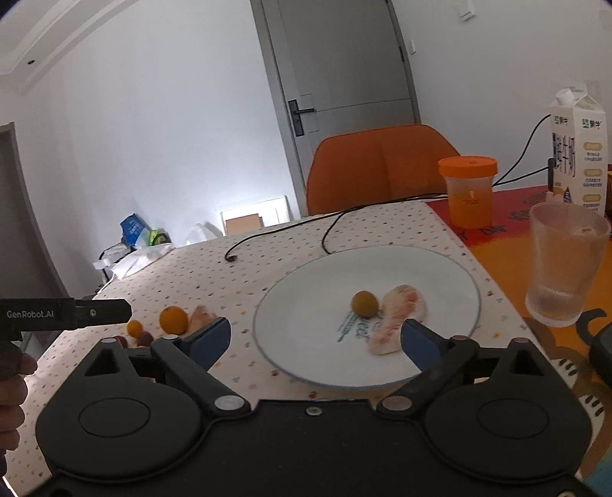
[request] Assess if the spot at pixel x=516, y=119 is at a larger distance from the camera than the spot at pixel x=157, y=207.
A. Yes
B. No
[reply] B
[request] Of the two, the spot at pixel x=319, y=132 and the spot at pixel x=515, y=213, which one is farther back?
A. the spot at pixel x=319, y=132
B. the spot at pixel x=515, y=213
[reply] A
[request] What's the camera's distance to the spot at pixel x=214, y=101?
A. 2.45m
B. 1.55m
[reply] B
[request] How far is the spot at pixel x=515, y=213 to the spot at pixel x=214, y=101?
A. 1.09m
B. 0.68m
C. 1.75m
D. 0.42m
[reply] C
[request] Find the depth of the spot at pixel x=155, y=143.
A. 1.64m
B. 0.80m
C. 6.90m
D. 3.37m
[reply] A
